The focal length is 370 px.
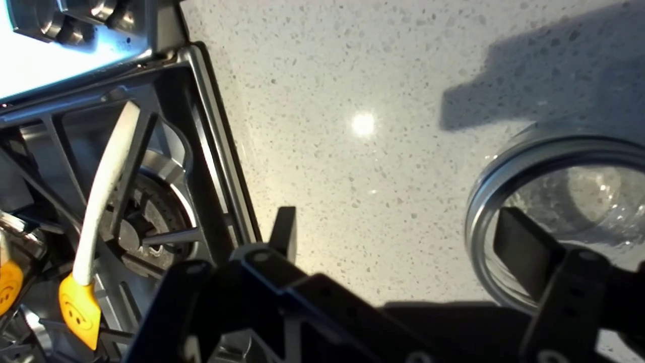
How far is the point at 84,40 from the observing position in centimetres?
29.3

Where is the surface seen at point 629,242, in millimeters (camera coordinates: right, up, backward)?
(170, -34, -208)

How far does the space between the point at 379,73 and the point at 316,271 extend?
0.169m

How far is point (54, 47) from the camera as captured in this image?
0.312 meters

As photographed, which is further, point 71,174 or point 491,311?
point 71,174

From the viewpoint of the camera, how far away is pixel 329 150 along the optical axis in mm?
265

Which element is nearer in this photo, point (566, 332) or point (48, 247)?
point (566, 332)

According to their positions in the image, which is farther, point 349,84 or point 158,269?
point 158,269

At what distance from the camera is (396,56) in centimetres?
22.4

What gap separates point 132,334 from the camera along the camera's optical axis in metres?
0.399

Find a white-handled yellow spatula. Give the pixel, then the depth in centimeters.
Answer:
(104, 194), 32.2 centimeters

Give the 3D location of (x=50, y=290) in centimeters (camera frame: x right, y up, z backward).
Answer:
(-37.3, -14.5, -50.2)

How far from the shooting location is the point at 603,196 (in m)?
0.205

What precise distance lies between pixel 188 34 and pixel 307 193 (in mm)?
150

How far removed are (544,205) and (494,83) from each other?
79 mm

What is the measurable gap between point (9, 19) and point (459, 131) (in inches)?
13.34

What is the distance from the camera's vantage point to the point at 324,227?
0.956ft

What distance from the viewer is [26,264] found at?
391 mm
